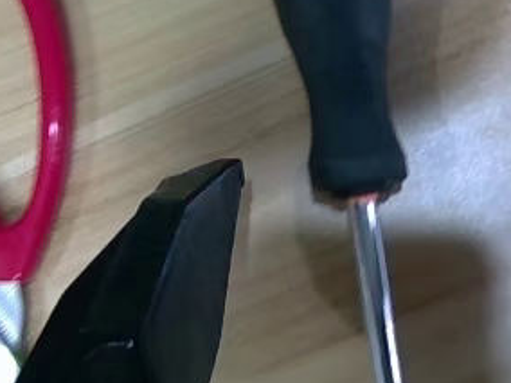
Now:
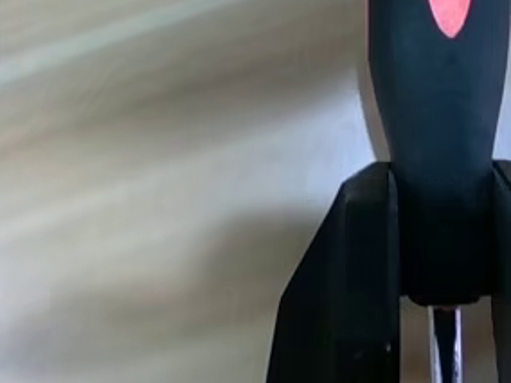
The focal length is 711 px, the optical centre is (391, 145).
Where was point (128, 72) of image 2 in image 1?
[250, 104]
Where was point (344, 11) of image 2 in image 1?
[443, 32]
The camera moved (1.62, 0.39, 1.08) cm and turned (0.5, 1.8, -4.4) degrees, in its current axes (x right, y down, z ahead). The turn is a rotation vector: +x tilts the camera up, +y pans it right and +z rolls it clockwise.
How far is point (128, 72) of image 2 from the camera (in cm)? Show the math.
In image 1: (250, 104)
Lens distortion: small
Without the rotation = (250, 104) rotated by (-0.5, -1.8, 4.4) degrees = (230, 98)
Parallax in x = 230 - 128 = 102 px
Pixels from centre = 230 - 391 = -161 px
Depth = (focal length · move right - pixels from centre · move ahead) / parallax = (711 · 1.62 - (-161) · 1.08) / 102 = (1151.82 - (-173.88)) / 102 = 1325.7 / 102 = 13.0 cm
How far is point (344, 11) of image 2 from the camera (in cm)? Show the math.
In image 1: (443, 32)
Lens distortion: small
Without the rotation = (443, 32) rotated by (-0.5, -1.8, 4.4) degrees = (429, 42)
Parallax in x = 429 - 344 = 85 px
Pixels from centre = 429 - 391 = 38 px
Depth = (focal length · move right - pixels from centre · move ahead) / parallax = (711 · 1.62 - 38 · 1.08) / 85 = (1151.82 - 41.04) / 85 = 1110.78 / 85 = 13.1 cm
